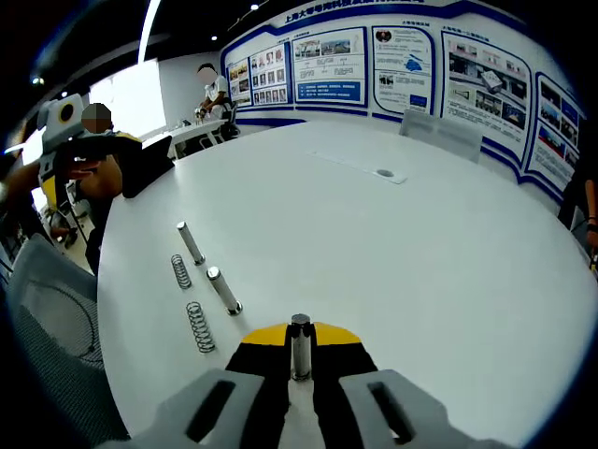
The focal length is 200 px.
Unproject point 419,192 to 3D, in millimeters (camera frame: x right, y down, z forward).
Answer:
(235, -79, 343)

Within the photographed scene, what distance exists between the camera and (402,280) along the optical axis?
189mm

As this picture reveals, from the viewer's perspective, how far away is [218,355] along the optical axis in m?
0.135

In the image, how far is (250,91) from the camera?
2975 millimetres

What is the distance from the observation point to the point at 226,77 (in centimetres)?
321.0

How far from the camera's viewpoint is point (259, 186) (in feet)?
1.229

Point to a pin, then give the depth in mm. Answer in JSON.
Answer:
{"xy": [299, 341], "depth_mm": 111}

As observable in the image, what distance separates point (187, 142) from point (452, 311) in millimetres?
2757

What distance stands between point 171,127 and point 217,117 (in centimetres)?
218.2

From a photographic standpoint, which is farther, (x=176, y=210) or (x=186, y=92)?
(x=186, y=92)

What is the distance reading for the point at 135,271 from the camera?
0.208 m

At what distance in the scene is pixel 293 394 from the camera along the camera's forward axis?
0.112 metres

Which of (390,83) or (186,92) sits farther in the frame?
(186,92)

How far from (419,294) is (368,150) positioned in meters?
0.507

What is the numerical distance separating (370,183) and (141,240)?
446mm

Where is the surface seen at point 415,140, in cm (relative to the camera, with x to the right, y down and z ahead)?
(53.2, -42.8, 75.0)

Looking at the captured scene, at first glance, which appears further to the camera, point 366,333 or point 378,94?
point 378,94

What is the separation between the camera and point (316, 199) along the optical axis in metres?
0.324
